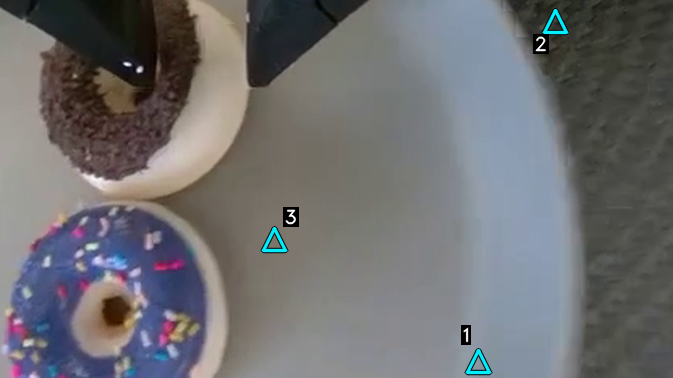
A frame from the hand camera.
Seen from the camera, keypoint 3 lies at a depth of 0.124 m.
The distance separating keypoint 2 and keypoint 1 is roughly 0.076 m.
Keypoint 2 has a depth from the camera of 0.123 m.
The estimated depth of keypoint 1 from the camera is 0.109 m.
